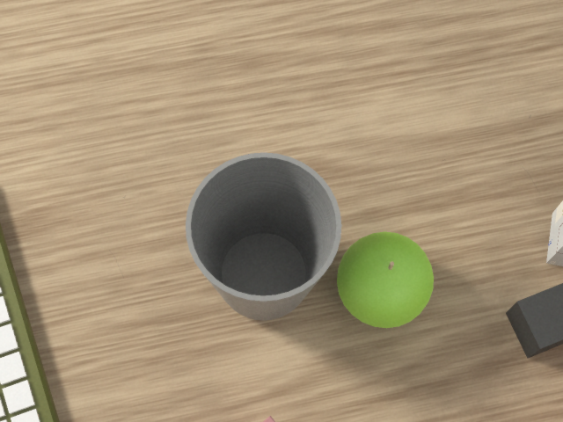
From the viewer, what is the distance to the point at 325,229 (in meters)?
0.611

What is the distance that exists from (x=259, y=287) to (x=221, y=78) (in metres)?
0.155

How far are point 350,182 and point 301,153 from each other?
0.130 ft

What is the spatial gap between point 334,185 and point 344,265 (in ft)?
0.263

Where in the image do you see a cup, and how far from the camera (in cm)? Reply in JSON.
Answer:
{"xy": [263, 232], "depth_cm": 68.6}

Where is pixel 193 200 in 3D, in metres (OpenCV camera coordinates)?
(-0.050, -0.006, 0.583)

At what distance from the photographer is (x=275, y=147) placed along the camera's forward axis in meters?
0.711

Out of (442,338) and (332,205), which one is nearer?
(332,205)

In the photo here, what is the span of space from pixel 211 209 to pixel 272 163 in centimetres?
4.9

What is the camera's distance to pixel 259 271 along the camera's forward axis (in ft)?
2.227

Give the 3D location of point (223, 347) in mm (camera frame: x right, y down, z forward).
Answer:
(-37, 89, 666)

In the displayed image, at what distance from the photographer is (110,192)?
2.293 ft

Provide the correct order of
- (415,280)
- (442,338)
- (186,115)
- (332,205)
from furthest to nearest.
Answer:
(186,115), (442,338), (415,280), (332,205)

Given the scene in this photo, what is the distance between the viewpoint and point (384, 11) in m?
0.746

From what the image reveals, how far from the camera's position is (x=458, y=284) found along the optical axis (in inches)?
26.86

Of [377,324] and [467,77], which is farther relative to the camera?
[467,77]

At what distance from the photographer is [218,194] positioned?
61.1 centimetres

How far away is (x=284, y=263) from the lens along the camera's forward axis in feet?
2.234
